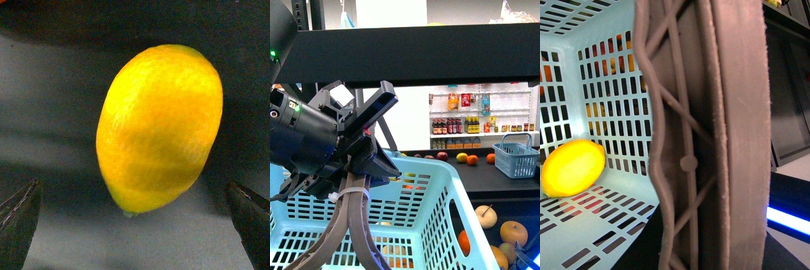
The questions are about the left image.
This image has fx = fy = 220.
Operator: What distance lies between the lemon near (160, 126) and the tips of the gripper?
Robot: 0.032 m
